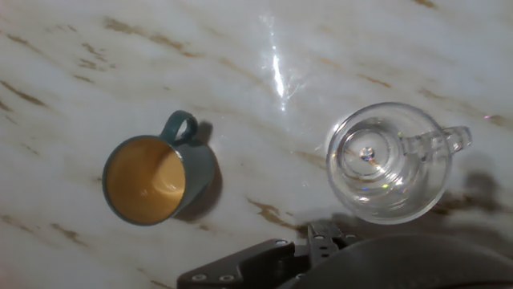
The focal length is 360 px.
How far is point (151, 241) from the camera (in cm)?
44.8
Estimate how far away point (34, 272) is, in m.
0.472
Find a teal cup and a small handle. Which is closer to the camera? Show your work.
Teal cup: pixel (159, 168), depth ≈ 43.6 cm
Small handle: pixel (180, 116), depth ≈ 34.9 cm
Depths: 34.9 < 43.6
Closer: small handle
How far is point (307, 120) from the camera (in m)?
0.413
